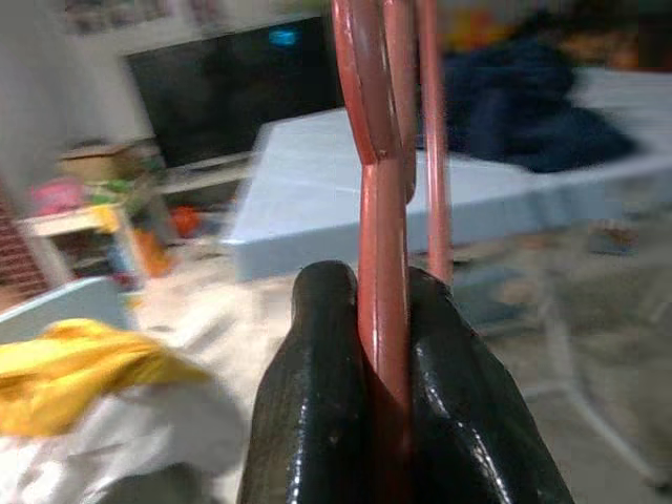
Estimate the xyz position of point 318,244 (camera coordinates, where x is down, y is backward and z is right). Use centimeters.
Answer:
(-0.6, -38.8, -1.9)

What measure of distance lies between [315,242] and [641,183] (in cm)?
30.1

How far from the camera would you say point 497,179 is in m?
0.427

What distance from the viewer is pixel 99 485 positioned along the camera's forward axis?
1.291ft

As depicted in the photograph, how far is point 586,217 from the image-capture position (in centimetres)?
39.6

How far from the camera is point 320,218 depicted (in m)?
0.410

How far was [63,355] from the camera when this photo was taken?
1.307 ft

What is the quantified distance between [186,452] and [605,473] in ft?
2.771

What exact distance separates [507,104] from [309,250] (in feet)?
0.841

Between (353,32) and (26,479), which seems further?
(26,479)

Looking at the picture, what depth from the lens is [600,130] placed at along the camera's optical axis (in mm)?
419

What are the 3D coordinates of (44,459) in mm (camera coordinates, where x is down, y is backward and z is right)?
(192, -393, -271)

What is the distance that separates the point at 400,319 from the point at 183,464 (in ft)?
1.636

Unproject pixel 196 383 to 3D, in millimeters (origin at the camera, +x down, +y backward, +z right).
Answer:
(153, -490, -164)

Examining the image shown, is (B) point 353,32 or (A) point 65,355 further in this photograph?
(A) point 65,355

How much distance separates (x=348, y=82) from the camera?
7.7cm

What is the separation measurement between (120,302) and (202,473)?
36.3 centimetres

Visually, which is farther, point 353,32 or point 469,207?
point 469,207

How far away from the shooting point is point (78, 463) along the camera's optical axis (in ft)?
1.296

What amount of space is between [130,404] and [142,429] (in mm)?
30

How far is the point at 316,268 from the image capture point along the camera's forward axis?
0.085 metres
